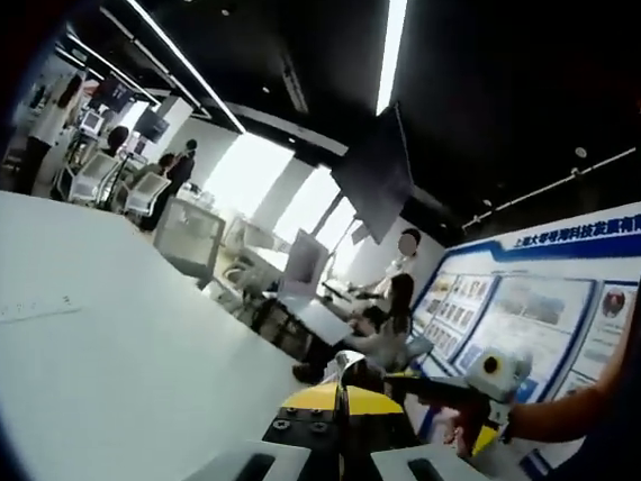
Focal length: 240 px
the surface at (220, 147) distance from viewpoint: 5000 millimetres.
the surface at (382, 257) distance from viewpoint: 4196 millimetres.
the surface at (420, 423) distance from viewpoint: 1542 millimetres.
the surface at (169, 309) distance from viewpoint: 488 millimetres.
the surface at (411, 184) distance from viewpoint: 1077 millimetres.
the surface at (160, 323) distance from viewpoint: 417 millimetres.
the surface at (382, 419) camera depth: 64 millimetres.
